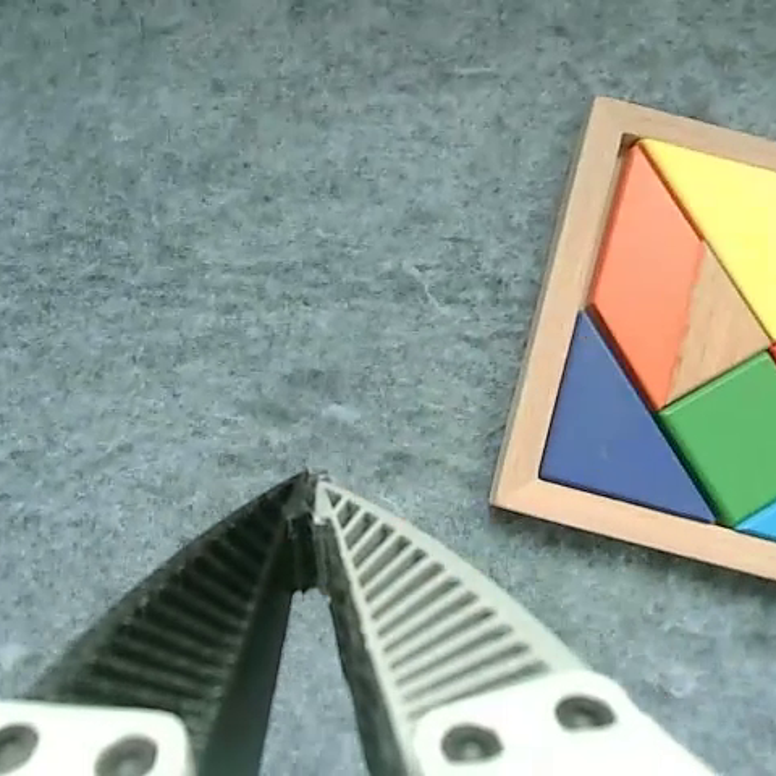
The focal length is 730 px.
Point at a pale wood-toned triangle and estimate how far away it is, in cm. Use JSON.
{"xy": [718, 324], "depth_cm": 19.9}
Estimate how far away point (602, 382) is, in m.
0.197
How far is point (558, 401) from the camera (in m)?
0.197
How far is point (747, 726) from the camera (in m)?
0.192
